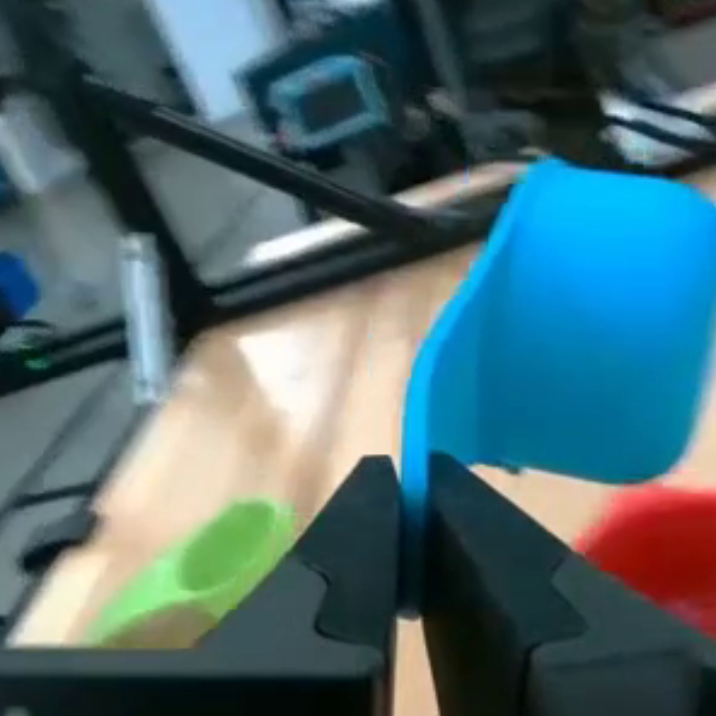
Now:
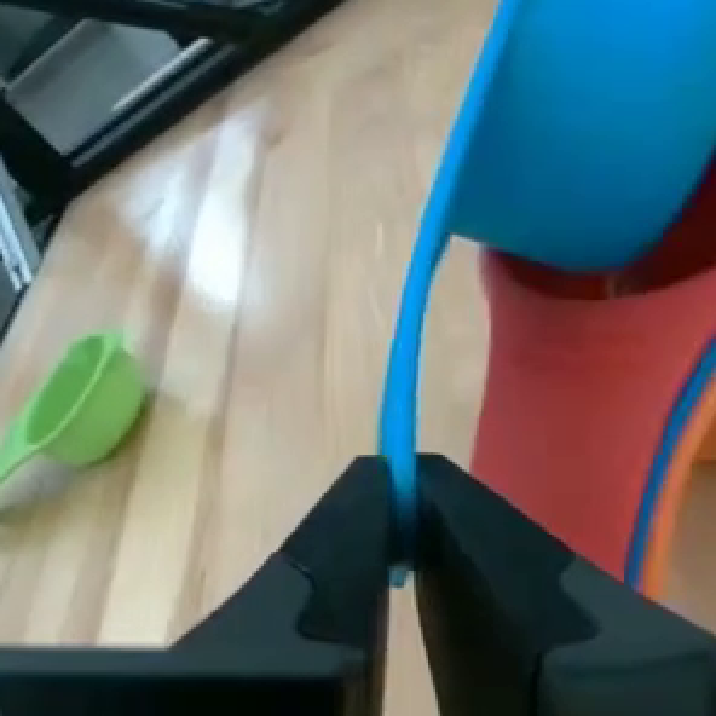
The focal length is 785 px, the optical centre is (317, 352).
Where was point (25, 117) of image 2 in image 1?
[179, 244]
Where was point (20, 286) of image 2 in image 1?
[142, 401]
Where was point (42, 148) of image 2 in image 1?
[186, 274]
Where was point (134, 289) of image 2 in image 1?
[274, 454]
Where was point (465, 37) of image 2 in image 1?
hidden
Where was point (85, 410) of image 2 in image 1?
[246, 576]
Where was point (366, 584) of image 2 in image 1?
on the gripper
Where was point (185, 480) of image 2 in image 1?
hidden
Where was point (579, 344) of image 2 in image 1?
out of view
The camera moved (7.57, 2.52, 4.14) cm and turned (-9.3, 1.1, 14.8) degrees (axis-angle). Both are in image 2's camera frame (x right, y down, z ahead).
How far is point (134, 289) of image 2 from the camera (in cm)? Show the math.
Match in image 1: (274, 454)
Lens distortion: small
Without the rotation = (274, 454) rotated by (9.3, -1.1, -14.8) degrees = (270, 337)
Parallax in x = 270 - 134 = 136 px
Pixels from centre = 270 - 317 = -47 px
Depth = (focal length × move right - pixels from centre × move ahead) / parallax = (785 × 7.57 - (-47) × 4.14) / 136 = (5942.45 - (-194.58)) / 136 = 6137.03 / 136 = 45.1 cm
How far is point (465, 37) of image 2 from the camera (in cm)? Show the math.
Match in image 1: hidden, so can't triangulate
Depth ≈ 38.9 cm
